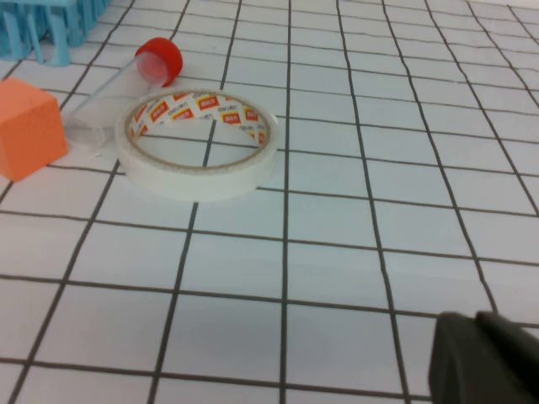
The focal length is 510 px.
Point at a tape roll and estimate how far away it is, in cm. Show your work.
Pixel: (182, 183)
Edge pixels: (116, 145), (276, 145)
Apparent size = 276 - 116 = 160 px
Actual size ≈ 8.9 cm
Distance from the camera = focal length * actual size / apparent size = 510 * 8.9 / 160 = 28.4 cm
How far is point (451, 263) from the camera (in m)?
0.262
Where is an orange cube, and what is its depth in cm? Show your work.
Pixel: (32, 138)
Edge pixels: (34, 87), (34, 171)
Apparent size = 171 - 87 = 84 px
Actual size ≈ 4.4 cm
Distance from the camera = focal length * actual size / apparent size = 510 * 4.4 / 84 = 26.7 cm
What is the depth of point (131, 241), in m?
0.246
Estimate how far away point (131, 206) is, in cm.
26.4
